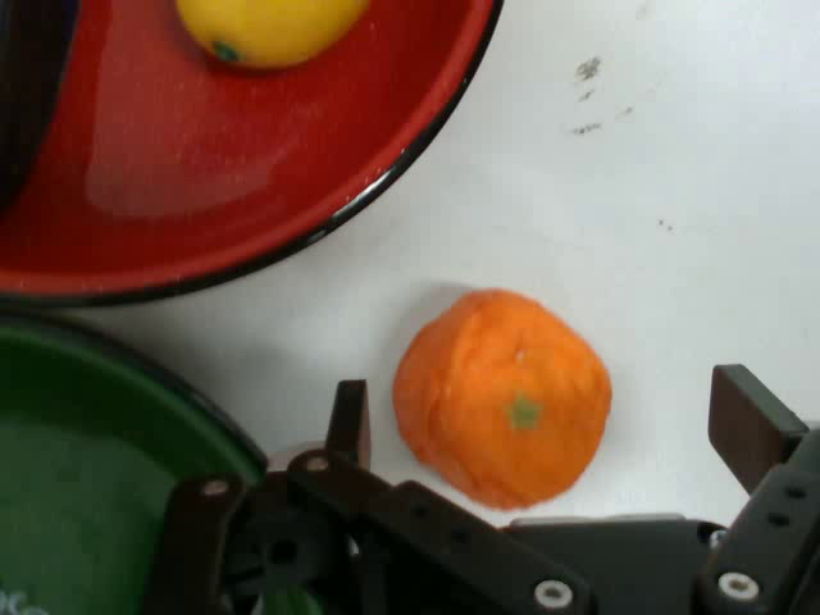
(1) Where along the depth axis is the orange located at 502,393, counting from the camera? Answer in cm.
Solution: 21.6 cm
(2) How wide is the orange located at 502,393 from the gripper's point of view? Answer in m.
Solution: 0.064 m
